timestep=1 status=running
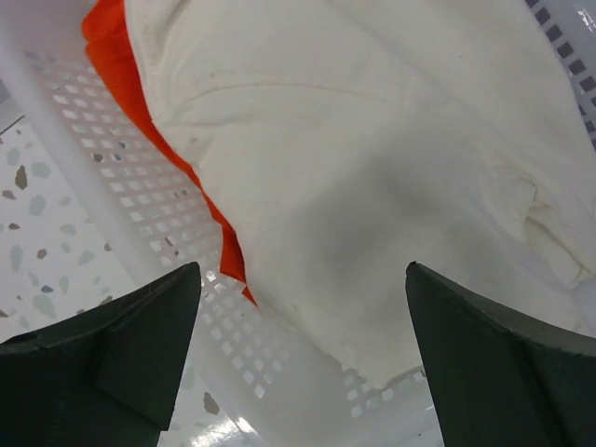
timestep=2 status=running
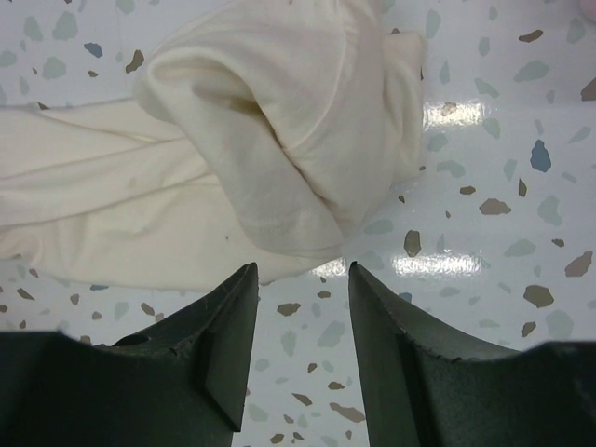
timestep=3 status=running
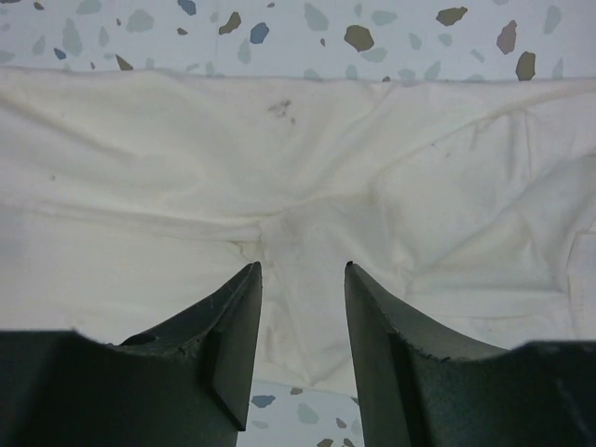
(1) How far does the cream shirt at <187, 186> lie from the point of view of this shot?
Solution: 0.280 meters.
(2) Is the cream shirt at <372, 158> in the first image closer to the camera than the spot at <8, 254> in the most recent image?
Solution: Yes.
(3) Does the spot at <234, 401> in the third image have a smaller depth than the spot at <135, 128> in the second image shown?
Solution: Yes.
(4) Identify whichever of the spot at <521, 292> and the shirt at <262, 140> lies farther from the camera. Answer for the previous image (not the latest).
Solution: The spot at <521, 292>.
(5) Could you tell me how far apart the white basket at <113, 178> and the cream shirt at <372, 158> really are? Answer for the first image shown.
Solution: 0.147 meters.
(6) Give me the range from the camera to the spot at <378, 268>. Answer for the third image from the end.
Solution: 0.202 meters.
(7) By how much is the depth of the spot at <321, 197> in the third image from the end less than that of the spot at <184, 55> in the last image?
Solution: 0.066 meters.
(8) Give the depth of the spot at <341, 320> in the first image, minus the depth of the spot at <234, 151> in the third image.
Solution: -0.058 meters.
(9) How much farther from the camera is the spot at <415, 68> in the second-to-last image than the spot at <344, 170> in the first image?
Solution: 0.032 meters.
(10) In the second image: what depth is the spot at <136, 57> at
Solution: 0.273 meters.
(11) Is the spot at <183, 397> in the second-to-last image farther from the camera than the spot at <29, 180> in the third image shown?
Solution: No.
